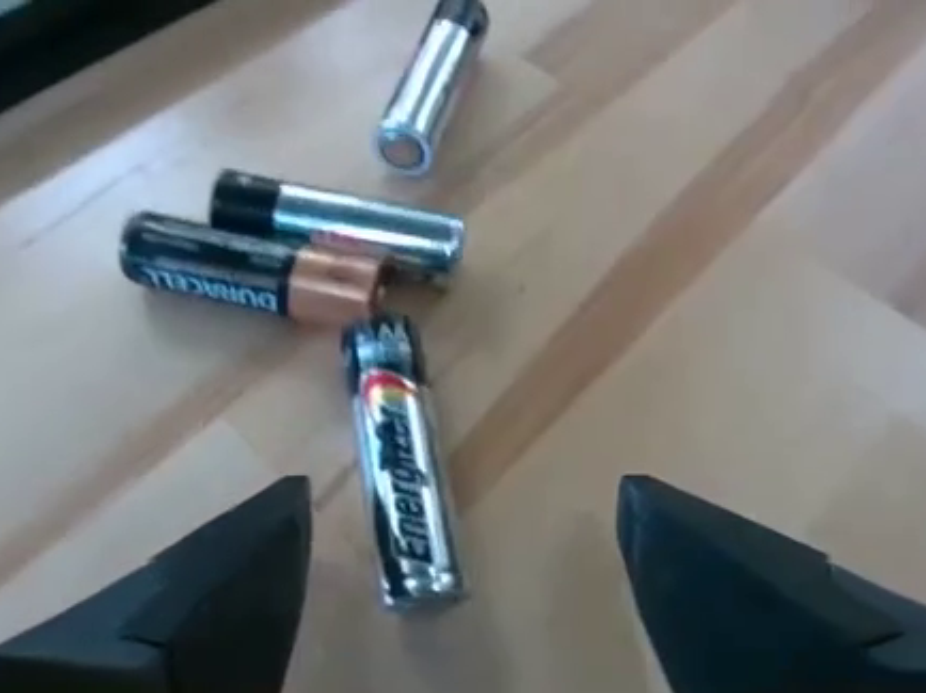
If the left and right halves of the photo were swapped, would the black-and-copper AA battery at 310,284 end up in the right half?
yes

Sweeping upward from the bottom border of the picture, would the black-and-copper AA battery at 310,284 be reached before the silvery battery at 419,109?
yes

